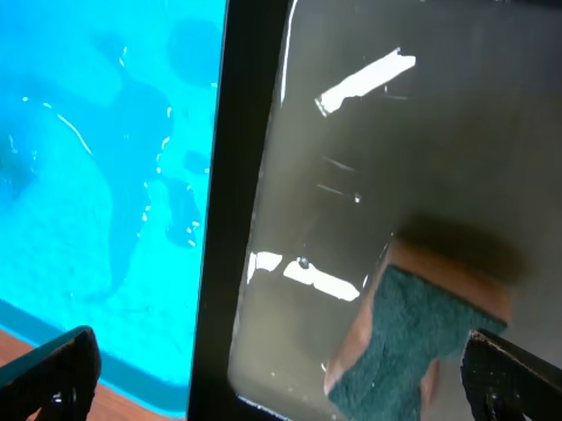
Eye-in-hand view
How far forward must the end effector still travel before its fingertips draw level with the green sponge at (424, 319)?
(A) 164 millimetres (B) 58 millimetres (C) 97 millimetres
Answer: B
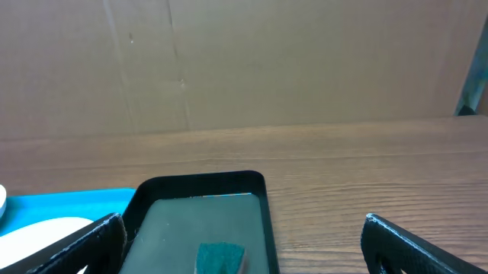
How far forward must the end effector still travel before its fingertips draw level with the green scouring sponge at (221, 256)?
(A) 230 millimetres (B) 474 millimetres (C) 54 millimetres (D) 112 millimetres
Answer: D
